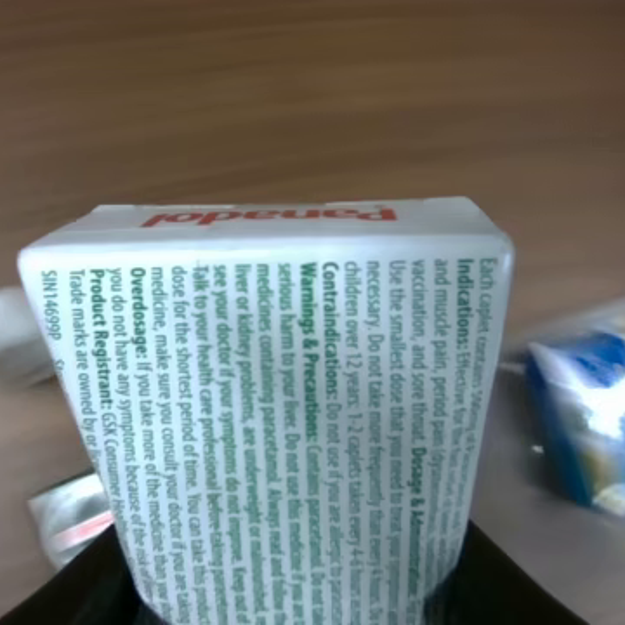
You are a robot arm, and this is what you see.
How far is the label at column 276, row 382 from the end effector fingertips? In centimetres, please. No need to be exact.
approx. 4 cm
